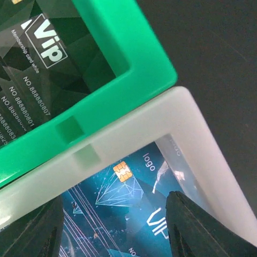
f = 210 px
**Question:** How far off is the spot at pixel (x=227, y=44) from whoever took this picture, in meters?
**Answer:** ~0.140 meters

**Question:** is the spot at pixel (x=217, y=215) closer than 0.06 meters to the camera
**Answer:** no

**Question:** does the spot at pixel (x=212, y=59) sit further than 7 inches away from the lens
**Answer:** no

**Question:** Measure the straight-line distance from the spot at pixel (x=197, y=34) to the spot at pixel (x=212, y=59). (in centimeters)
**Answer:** ~1.9 centimeters

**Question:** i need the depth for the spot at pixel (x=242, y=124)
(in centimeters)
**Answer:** ~14.6 centimeters

